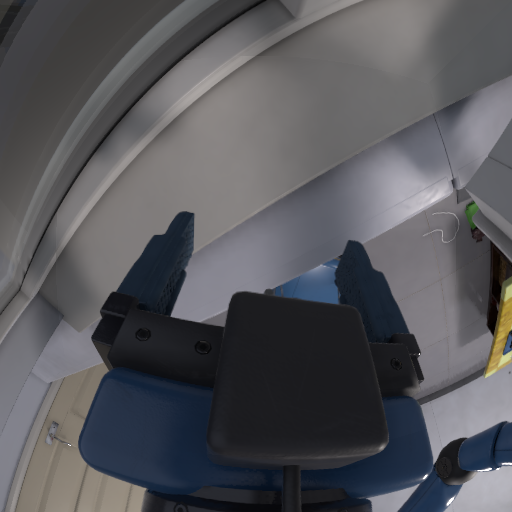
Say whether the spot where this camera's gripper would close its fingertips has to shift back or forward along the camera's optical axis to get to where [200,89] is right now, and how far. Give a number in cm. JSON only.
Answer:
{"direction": "forward", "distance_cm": 3.0}

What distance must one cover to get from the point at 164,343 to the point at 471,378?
377.8cm

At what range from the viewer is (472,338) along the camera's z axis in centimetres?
170.4

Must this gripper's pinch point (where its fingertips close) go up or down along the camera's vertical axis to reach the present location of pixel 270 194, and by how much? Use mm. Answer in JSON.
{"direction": "up", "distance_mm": 62}

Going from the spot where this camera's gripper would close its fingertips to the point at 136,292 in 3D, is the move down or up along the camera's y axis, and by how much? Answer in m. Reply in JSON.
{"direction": "down", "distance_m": 0.021}

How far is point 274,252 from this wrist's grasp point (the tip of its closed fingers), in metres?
0.208

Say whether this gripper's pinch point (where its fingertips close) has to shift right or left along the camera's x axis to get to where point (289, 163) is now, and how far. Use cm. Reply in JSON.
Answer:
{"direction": "right", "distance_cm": 2.7}

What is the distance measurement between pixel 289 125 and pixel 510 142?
238mm

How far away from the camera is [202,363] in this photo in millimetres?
62

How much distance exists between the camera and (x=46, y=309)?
43.1cm

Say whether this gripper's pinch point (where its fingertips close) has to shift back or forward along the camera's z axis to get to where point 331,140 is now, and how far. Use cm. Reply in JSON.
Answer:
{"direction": "forward", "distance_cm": 8.2}

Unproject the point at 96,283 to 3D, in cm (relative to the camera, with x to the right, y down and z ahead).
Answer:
(-28.2, 4.9, 38.8)

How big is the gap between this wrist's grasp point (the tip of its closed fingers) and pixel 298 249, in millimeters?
209

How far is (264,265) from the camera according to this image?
0.380 metres

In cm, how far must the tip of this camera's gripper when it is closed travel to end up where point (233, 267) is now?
23.4

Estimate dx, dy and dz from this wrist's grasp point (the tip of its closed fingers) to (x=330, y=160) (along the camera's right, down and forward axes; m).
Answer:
(0.072, -0.095, 0.095)

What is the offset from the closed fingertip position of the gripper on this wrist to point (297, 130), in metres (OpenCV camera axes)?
(0.034, -0.121, 0.079)

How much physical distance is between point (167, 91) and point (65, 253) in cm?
33.7

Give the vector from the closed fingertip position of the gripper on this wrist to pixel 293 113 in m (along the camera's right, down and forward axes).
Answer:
(0.029, -0.136, 0.069)

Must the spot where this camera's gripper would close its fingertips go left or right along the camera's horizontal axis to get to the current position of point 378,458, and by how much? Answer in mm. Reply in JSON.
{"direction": "right", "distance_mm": 22}
